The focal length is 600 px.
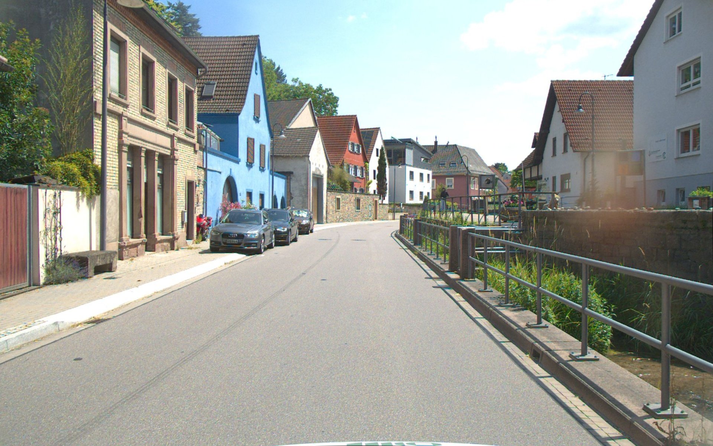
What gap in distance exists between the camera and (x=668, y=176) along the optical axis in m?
27.9

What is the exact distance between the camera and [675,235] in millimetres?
10203

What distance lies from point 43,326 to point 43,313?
0.92 meters

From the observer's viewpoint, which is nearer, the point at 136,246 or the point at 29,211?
the point at 29,211

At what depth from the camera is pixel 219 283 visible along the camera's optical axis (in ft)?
42.5

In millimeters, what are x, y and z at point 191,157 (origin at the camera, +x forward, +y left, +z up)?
(23683, 6749, 2322)

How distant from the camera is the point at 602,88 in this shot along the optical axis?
4195 centimetres

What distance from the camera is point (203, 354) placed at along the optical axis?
674cm

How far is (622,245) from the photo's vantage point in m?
11.2

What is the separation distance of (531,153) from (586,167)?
1636 centimetres

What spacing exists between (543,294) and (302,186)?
42866mm

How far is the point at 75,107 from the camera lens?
1458cm

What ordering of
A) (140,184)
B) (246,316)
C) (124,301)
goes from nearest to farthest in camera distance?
(246,316), (124,301), (140,184)

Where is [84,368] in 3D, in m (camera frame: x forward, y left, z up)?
(6.01, 2.78, -1.42)

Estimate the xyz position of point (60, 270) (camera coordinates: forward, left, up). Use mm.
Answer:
(12337, 6206, -996)

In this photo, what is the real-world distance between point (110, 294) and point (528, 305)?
23.3 ft

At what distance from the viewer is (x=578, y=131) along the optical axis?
3848 cm

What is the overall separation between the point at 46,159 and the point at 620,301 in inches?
495

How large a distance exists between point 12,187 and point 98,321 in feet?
18.5

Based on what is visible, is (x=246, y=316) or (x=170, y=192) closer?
(x=246, y=316)

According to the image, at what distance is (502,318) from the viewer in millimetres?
8880

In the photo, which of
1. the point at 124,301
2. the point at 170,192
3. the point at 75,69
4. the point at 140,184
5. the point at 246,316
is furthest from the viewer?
the point at 170,192
